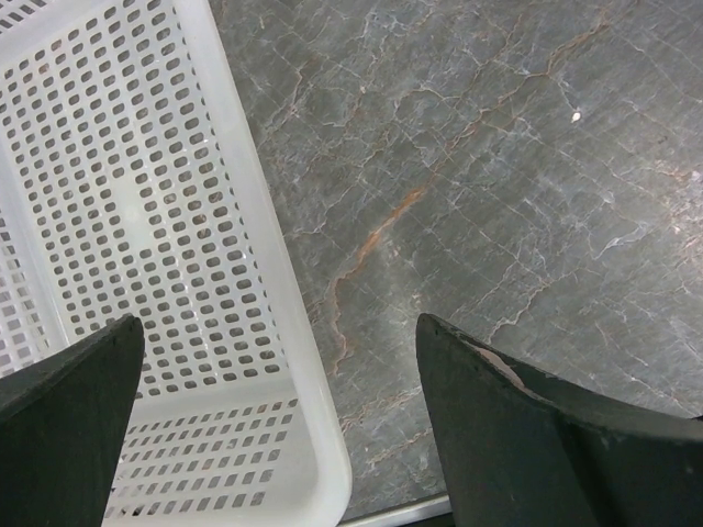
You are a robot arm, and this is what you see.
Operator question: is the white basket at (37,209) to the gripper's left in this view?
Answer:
yes
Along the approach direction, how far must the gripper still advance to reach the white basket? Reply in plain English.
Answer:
Around 17.4 cm forward.
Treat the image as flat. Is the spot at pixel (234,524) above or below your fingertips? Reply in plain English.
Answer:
In the image, the spot at pixel (234,524) is below the fingertips.
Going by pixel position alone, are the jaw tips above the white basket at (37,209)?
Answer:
No.
